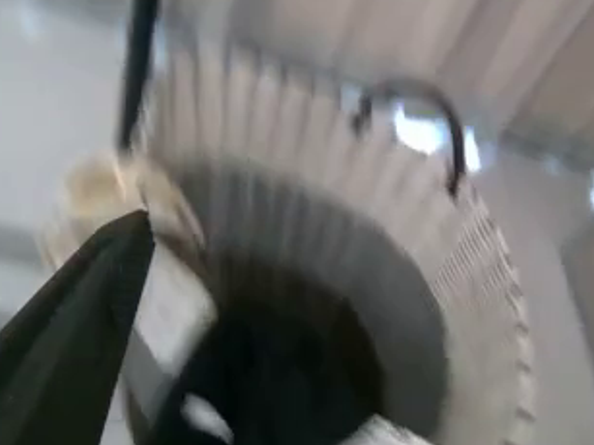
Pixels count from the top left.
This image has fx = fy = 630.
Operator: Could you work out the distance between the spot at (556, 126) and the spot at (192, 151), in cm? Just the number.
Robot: 109
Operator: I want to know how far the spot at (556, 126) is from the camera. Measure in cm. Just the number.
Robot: 153
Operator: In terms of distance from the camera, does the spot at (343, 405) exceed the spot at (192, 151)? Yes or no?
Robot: No.
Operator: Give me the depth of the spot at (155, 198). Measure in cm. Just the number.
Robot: 46
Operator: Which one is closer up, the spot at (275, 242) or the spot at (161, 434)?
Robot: spot at (161, 434)
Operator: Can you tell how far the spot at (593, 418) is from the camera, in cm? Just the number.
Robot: 113
